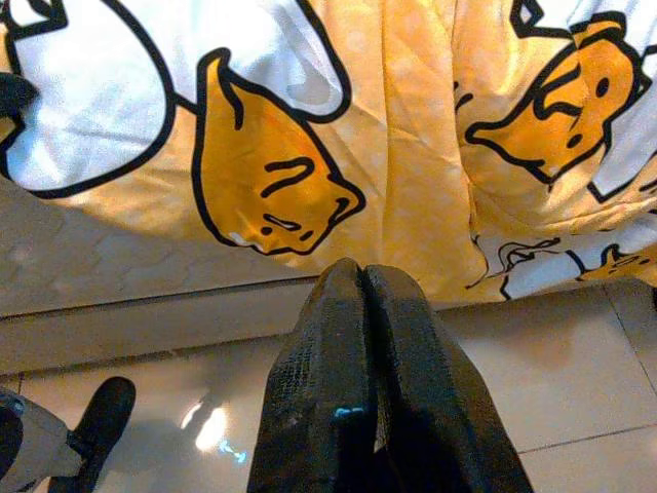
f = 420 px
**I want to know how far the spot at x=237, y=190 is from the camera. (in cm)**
Roughly 27.4 centimeters from the viewpoint.

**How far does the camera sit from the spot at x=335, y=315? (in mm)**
I'd say 71 millimeters.

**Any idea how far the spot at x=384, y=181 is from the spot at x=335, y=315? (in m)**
0.218 meters

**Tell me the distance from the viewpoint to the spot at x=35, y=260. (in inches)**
13.8 inches or so.

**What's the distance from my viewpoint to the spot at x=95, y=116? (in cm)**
About 22.4 centimeters from the camera.

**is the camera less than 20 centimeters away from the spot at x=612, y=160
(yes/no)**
No

